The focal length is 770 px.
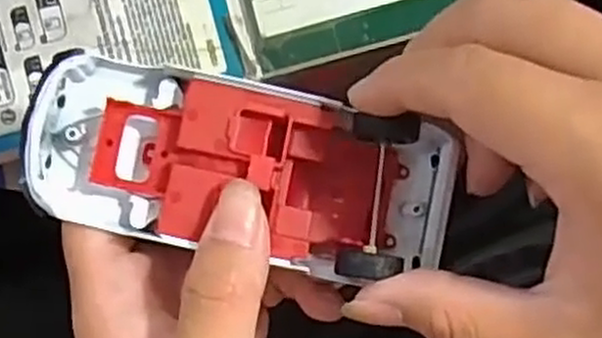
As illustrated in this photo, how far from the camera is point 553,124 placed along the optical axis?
0.179 m

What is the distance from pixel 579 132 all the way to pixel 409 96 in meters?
0.047

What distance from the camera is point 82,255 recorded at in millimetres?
233

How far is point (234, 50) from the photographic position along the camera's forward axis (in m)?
0.291

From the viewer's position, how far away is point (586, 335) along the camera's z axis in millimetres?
193

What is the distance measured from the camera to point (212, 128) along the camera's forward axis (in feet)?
0.754

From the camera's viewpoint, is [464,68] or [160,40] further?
[160,40]

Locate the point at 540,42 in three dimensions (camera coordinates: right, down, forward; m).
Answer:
(0.059, -0.031, 0.193)

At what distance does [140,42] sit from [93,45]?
18 mm

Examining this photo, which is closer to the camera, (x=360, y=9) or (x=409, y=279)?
(x=409, y=279)

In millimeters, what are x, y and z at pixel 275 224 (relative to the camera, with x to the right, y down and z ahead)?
(-8, 17, 235)

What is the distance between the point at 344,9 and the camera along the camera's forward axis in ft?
0.963

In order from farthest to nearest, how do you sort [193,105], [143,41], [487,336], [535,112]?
1. [143,41]
2. [193,105]
3. [487,336]
4. [535,112]

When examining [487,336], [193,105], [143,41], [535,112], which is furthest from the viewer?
[143,41]

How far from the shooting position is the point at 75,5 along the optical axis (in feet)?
0.956

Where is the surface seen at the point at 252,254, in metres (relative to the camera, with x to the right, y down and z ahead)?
(-0.014, 0.024, 0.214)

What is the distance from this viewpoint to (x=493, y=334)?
0.207m

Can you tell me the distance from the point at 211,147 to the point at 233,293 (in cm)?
4.7

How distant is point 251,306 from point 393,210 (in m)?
0.068

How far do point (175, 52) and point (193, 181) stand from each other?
81 mm

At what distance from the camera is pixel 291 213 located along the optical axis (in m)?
0.238

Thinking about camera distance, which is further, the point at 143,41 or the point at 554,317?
the point at 143,41

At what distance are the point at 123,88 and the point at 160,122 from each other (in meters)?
0.020
